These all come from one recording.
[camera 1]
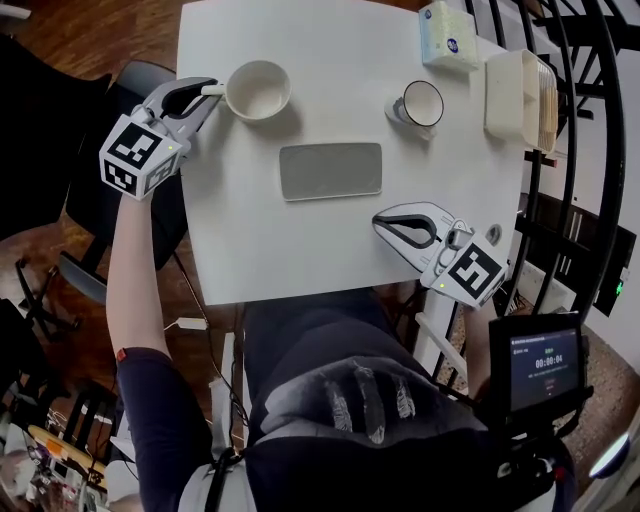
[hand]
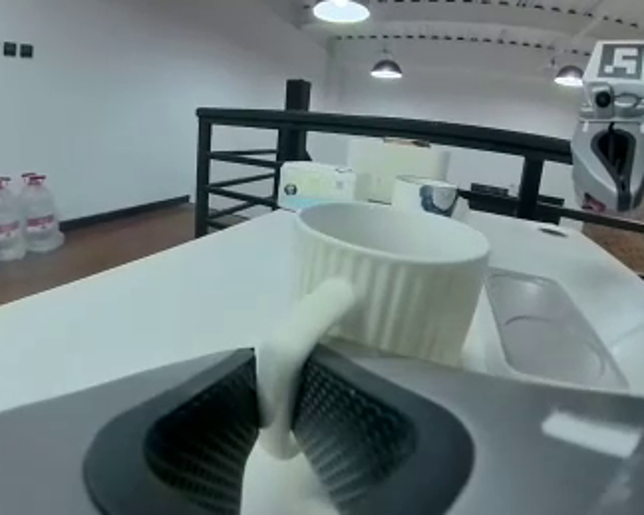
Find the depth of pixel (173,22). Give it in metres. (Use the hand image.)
1.80
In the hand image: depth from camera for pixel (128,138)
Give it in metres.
1.87
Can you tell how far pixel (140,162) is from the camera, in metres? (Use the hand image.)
2.05
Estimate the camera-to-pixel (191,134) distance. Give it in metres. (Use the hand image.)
2.43
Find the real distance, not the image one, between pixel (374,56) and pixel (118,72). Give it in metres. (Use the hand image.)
3.95
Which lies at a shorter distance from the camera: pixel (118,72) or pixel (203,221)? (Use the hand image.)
pixel (203,221)
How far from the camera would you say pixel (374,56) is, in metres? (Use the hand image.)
4.14
